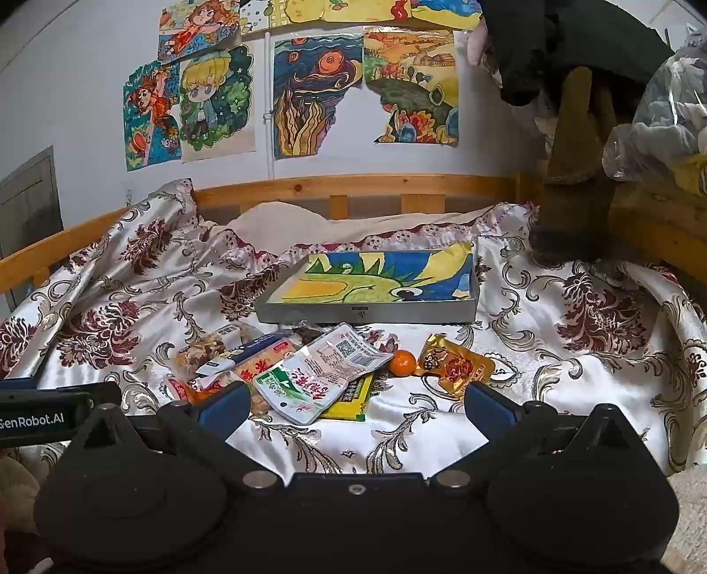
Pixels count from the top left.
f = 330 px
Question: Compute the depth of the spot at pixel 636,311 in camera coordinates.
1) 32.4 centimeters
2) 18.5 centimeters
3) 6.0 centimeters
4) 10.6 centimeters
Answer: 1)

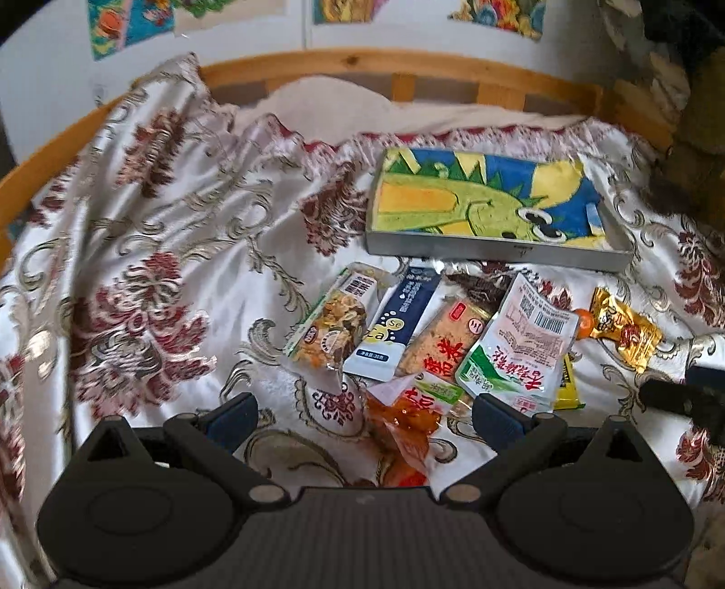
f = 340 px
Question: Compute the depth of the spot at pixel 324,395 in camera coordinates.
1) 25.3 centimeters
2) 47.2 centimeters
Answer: 1)

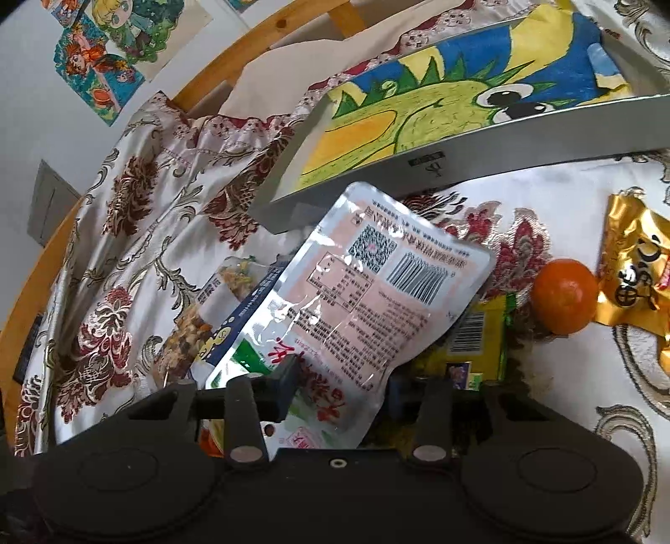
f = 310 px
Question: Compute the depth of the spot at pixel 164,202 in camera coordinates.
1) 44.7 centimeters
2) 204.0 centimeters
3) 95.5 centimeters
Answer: 1)

